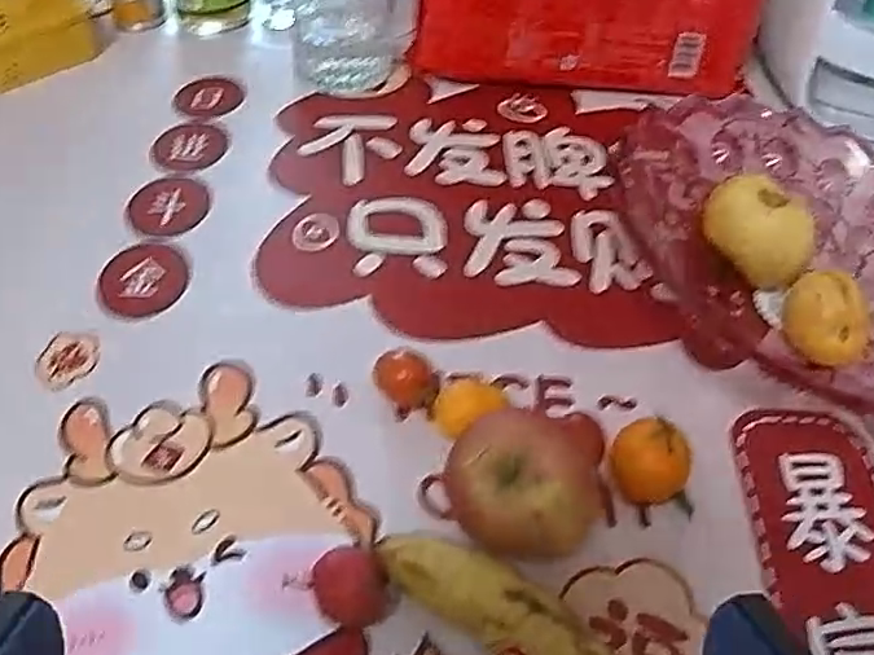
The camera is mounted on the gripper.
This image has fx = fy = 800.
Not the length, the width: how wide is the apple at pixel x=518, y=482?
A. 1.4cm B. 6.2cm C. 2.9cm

B

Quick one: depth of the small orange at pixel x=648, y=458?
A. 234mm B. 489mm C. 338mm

C

